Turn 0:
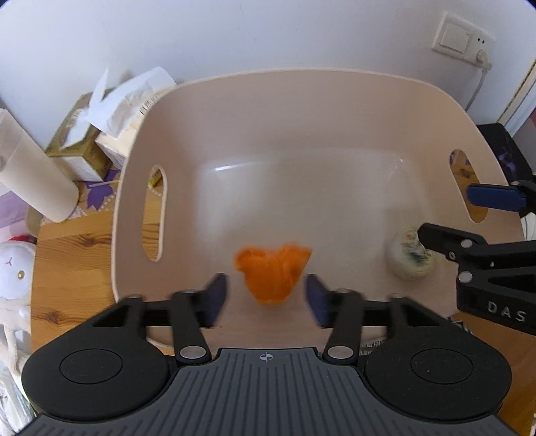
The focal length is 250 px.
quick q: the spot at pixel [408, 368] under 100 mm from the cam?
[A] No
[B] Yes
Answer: B
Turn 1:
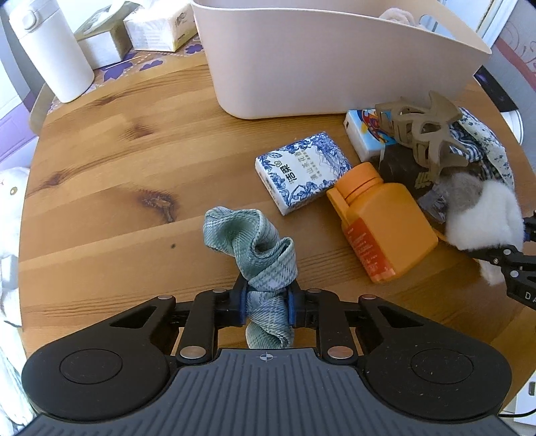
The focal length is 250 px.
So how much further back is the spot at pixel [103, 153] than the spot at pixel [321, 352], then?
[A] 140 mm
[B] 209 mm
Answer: A
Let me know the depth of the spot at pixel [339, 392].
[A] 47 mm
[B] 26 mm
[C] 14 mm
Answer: A
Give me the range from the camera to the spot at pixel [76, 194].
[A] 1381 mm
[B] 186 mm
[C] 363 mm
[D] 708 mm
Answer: B
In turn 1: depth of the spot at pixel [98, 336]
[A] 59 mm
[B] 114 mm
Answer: A
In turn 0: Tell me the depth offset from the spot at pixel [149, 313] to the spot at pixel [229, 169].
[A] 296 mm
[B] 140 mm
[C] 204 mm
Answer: C
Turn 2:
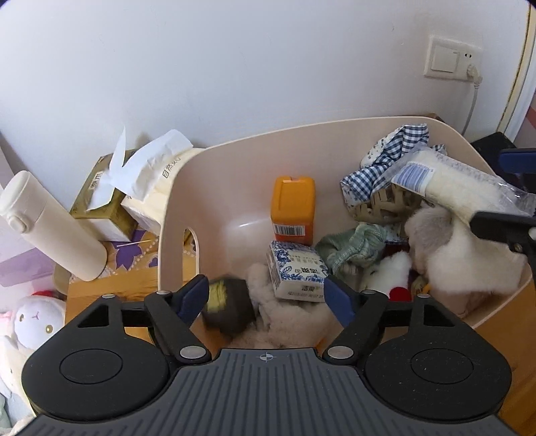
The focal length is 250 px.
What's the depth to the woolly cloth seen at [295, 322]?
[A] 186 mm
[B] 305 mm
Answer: A
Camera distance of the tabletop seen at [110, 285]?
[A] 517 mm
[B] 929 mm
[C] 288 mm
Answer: C
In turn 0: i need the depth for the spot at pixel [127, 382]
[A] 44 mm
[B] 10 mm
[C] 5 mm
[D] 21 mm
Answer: A
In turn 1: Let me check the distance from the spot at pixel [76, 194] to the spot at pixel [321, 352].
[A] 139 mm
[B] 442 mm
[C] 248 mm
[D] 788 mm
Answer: C
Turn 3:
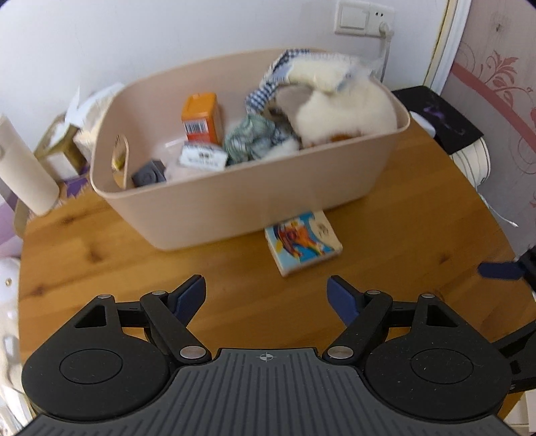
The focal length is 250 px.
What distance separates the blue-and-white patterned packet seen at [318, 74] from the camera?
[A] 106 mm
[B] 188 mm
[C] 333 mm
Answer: B
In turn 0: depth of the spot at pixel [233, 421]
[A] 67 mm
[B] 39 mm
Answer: B
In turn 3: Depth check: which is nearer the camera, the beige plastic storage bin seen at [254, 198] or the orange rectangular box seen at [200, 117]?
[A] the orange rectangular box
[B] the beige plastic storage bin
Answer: B
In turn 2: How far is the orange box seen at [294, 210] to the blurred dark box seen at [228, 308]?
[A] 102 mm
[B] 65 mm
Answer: A
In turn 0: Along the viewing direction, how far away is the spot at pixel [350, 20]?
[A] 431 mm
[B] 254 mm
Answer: B
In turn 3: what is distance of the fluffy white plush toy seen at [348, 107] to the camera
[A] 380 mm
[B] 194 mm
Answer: B
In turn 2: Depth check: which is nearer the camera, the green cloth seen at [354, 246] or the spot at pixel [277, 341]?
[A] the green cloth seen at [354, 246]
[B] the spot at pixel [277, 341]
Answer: B
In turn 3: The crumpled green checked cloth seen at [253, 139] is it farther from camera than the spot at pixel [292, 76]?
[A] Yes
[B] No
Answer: A
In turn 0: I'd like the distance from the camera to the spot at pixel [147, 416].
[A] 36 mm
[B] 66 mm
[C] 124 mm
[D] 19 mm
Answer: A
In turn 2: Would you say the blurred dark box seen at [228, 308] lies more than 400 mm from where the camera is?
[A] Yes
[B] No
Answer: B
